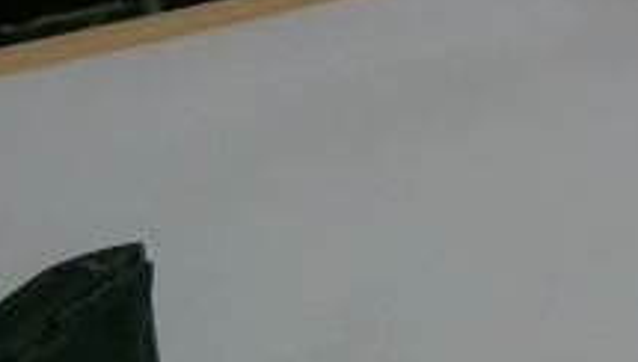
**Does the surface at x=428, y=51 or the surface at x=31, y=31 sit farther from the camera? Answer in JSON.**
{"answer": "surface at x=31, y=31"}

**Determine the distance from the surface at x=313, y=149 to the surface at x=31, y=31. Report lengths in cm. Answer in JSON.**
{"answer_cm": 197.3}

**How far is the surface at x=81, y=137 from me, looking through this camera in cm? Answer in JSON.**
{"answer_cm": 33.2}

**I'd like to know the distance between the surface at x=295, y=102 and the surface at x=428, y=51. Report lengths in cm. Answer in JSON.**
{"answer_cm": 8.9}

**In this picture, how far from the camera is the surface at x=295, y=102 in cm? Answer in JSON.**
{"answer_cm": 34.2}

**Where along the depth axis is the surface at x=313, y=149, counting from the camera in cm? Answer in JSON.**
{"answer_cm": 30.4}

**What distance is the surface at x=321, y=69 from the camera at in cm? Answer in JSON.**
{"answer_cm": 37.0}

